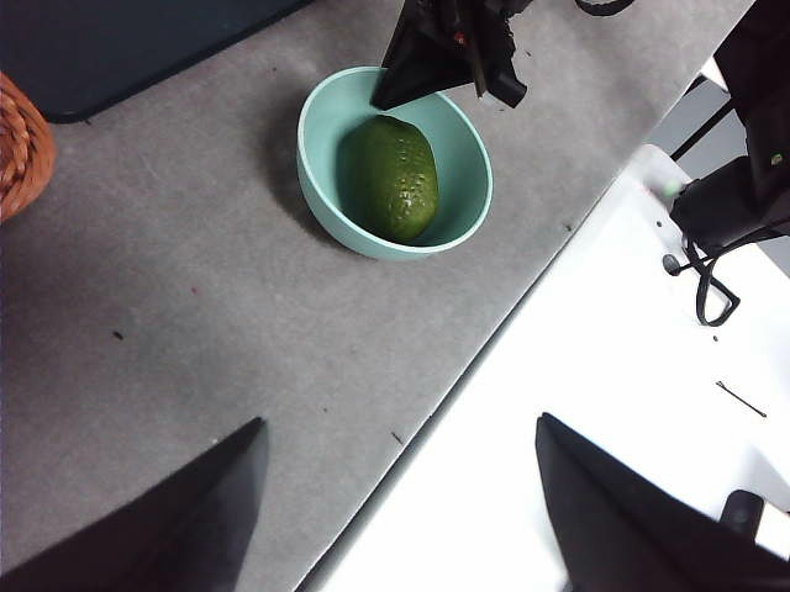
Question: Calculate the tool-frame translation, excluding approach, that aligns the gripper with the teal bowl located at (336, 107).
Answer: Left 1.6 in, up 2.3 in

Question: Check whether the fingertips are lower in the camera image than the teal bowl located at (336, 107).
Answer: Yes

